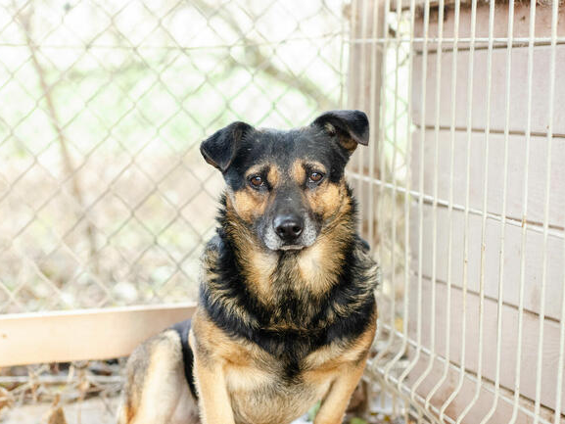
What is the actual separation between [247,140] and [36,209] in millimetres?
1743

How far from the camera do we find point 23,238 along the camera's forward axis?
4042 millimetres

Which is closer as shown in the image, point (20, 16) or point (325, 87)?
point (20, 16)

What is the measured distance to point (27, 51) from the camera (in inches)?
130

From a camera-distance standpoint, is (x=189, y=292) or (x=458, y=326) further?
(x=189, y=292)

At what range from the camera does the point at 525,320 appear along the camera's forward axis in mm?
2510

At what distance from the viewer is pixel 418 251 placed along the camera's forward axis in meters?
3.03

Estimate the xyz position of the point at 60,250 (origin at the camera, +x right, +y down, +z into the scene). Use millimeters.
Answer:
(-1342, 231, 4229)

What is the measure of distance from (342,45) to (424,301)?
124 cm

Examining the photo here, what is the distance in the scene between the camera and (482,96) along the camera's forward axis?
2641 millimetres

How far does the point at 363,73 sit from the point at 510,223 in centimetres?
117

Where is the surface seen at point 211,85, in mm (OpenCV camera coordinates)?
(-341, -612, 3389)

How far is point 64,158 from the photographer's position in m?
3.82

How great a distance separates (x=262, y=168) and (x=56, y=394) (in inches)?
65.1

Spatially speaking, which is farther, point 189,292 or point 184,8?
point 189,292

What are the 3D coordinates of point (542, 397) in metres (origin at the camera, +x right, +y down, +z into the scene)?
(0.91, 0.64, 2.43)

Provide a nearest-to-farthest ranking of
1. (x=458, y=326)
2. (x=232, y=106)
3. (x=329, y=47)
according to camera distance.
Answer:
(x=458, y=326) → (x=329, y=47) → (x=232, y=106)

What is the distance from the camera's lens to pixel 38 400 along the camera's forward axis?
3397 mm

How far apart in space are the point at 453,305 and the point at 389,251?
954mm

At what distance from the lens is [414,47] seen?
2.98 meters

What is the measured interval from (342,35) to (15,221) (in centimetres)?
211

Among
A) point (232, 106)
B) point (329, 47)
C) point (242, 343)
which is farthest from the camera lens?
point (232, 106)

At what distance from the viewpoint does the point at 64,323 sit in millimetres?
3172
